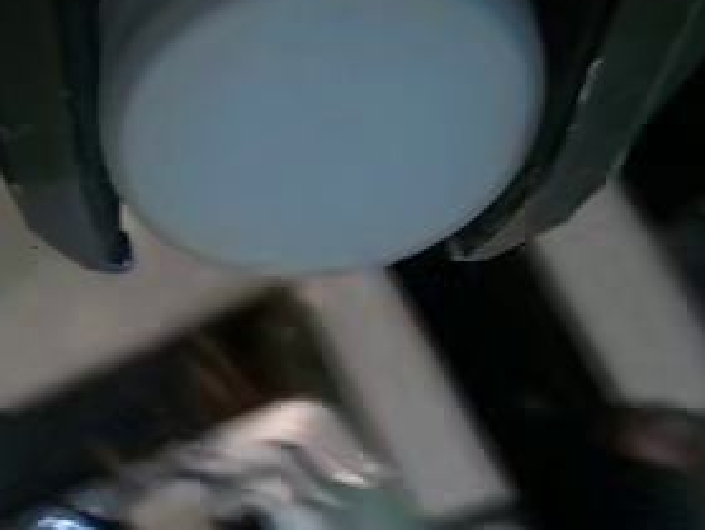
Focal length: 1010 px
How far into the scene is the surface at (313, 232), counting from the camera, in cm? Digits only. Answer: 8.7
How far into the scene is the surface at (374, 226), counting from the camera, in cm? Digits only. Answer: 8.8
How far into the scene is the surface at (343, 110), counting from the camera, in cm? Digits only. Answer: 7.7
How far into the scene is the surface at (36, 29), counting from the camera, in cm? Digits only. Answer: 6.8
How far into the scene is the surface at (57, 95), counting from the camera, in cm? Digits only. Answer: 7.2
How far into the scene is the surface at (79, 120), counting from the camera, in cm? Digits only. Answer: 7.7
